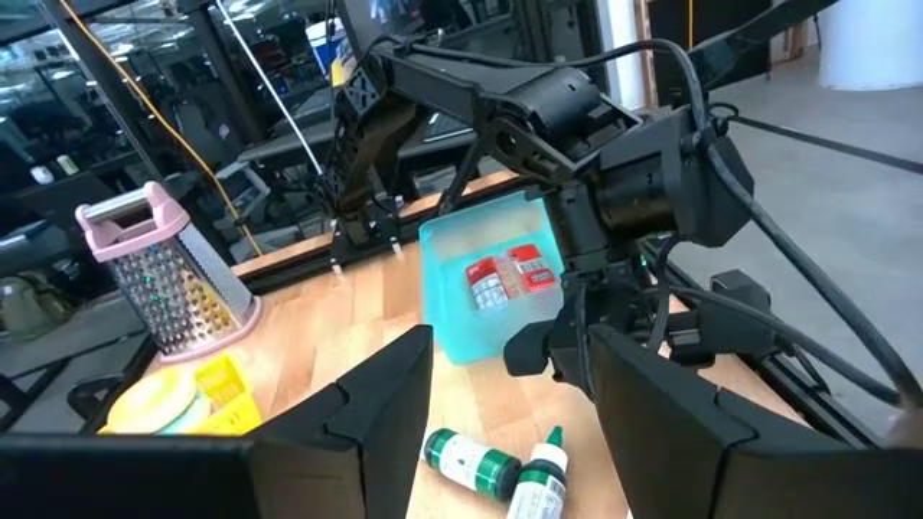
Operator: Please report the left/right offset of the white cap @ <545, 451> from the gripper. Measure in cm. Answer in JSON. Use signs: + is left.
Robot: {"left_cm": -5.0}
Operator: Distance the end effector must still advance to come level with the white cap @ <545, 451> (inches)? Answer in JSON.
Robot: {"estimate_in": 7.5}
